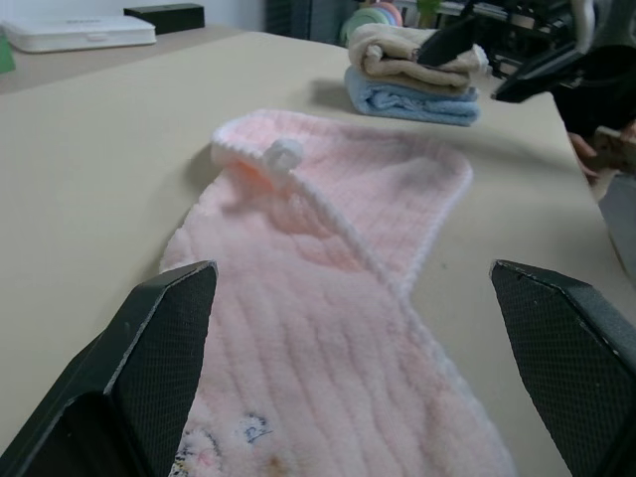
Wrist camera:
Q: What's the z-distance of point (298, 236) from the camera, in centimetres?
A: 23.6
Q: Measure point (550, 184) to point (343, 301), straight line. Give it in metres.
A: 0.276
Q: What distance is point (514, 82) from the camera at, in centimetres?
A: 29.0
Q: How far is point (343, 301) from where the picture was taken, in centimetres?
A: 20.1
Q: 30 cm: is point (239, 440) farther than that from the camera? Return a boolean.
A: False
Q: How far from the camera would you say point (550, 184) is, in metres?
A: 0.363
